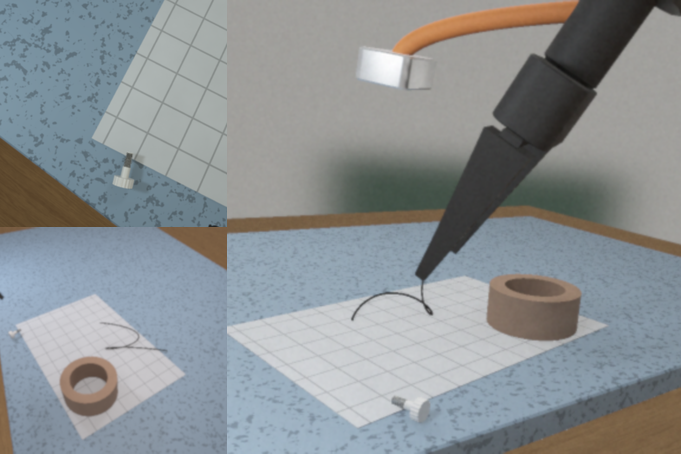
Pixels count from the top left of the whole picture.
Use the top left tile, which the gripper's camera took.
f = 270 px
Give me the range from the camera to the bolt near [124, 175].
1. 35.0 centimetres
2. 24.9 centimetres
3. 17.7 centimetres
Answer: 2
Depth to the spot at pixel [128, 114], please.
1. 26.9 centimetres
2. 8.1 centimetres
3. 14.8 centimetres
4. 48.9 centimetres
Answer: 1
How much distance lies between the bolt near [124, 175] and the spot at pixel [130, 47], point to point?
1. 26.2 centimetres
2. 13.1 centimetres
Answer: 2
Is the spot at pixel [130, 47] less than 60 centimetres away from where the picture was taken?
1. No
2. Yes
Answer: 2
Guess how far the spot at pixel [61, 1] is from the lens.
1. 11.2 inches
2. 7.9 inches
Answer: 1
